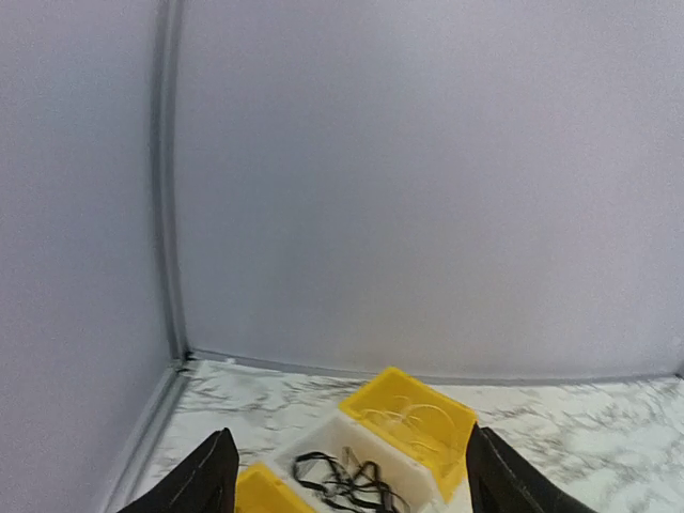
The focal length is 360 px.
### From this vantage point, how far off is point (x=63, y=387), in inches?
Its depth is about 11.4 in.

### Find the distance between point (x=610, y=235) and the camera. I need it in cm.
Roughly 49.7 cm from the viewpoint.

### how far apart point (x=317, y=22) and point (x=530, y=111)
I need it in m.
Around 0.306 m, point to point.

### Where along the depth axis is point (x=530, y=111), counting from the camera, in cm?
Roughly 42.4 cm.

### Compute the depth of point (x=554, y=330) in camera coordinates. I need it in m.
About 0.576 m.

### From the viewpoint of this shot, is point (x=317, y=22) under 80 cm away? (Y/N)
Y

